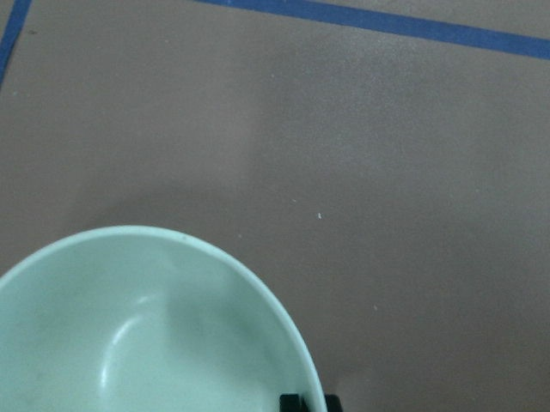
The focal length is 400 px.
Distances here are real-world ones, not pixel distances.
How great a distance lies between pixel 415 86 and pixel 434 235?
0.233 ft

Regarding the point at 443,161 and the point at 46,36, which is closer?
the point at 443,161

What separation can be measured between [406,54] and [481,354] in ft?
0.460

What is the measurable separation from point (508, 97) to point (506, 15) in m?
0.042

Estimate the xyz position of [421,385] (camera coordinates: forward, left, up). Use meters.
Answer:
(0.169, -0.062, -0.077)

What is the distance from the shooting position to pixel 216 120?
0.194 meters

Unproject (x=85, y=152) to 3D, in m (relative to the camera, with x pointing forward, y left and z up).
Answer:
(0.198, 0.095, 0.026)

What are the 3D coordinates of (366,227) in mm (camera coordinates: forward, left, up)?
(181, -41, -10)

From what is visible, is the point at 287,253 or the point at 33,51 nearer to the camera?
the point at 287,253

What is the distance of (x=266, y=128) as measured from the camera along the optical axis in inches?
7.54

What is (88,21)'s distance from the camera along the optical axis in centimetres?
20.8

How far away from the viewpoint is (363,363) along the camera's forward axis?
0.172 meters

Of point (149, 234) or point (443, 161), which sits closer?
point (149, 234)

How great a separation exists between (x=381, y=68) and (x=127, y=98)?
0.126 m

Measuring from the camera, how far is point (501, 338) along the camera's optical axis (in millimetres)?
169

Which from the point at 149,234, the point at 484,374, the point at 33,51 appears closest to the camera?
the point at 149,234

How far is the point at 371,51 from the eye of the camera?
0.192 m

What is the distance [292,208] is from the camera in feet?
0.607

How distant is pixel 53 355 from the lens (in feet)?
0.541

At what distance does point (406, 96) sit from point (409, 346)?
0.373 feet

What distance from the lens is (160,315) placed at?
0.579 feet

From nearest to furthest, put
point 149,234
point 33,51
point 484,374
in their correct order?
1. point 149,234
2. point 484,374
3. point 33,51

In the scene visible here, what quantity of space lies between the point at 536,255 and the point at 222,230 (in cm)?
14.0
